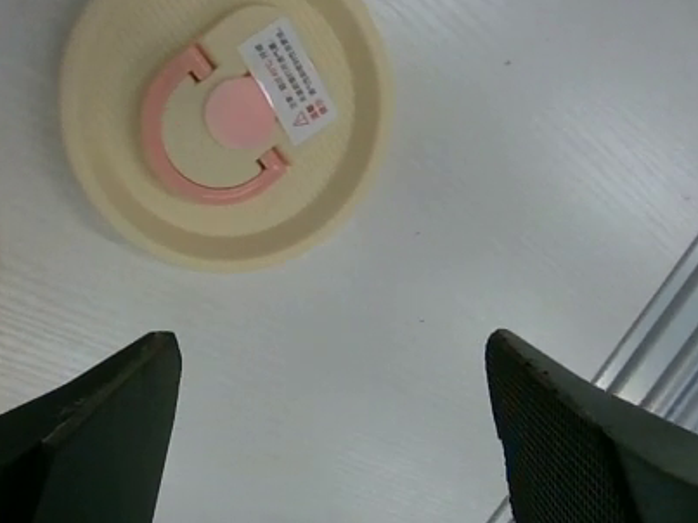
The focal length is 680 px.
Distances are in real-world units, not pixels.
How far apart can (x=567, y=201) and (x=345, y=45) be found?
5.47 inches

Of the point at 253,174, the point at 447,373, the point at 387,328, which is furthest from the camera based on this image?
the point at 447,373

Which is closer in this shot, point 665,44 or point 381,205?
point 381,205

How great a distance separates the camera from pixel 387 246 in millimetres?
290

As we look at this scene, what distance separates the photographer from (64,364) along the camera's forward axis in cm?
25.3

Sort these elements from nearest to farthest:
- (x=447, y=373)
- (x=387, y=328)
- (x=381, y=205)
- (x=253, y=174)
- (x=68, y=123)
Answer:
(x=68, y=123)
(x=253, y=174)
(x=381, y=205)
(x=387, y=328)
(x=447, y=373)

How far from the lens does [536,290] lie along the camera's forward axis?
0.33 meters

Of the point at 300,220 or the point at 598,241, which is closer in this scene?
the point at 300,220

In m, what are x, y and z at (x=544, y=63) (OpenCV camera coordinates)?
(0.082, -0.084, 0.288)

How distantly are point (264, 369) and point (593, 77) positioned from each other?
19.2 centimetres

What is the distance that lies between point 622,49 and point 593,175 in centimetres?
5.7

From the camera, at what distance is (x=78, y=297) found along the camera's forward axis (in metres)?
0.25

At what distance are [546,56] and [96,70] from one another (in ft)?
0.60

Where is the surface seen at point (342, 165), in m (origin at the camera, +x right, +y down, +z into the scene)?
(-0.003, -0.036, 0.257)

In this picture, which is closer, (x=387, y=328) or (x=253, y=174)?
(x=253, y=174)

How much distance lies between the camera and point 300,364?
29.3 cm

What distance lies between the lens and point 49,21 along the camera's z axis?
213mm

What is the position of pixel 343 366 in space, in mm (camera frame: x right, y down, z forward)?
(-3, 47, 302)

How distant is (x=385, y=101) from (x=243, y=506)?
0.19 meters

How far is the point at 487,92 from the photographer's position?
283 millimetres

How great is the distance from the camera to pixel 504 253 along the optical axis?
315mm

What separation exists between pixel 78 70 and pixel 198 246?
72 millimetres

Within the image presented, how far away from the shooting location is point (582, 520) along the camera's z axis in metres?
0.09
